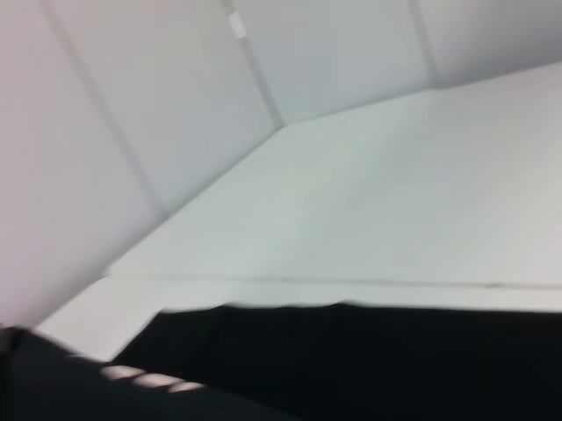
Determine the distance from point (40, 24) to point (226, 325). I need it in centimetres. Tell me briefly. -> About 66.6 cm.
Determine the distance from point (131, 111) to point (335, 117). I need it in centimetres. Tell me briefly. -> About 44.7 cm.
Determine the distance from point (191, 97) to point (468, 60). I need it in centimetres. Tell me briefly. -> About 56.8 cm.
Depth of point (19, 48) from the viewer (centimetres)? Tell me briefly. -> Depth: 91.2 cm.
